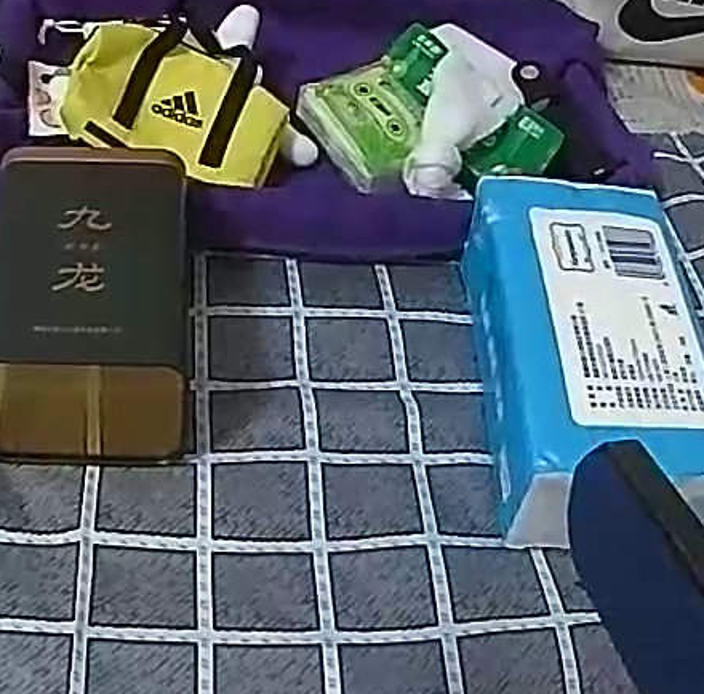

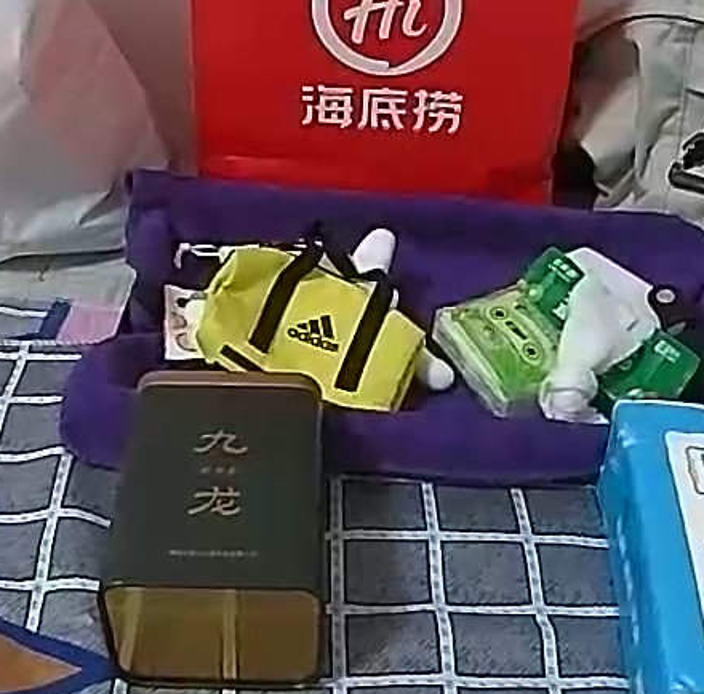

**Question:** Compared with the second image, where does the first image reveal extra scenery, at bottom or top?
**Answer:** Bottom

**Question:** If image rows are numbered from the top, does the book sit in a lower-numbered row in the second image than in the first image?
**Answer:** No

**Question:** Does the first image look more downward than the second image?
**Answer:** Yes

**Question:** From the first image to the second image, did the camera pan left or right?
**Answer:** Left

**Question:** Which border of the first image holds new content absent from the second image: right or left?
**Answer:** Right

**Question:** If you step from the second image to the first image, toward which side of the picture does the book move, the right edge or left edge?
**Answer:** Left edge

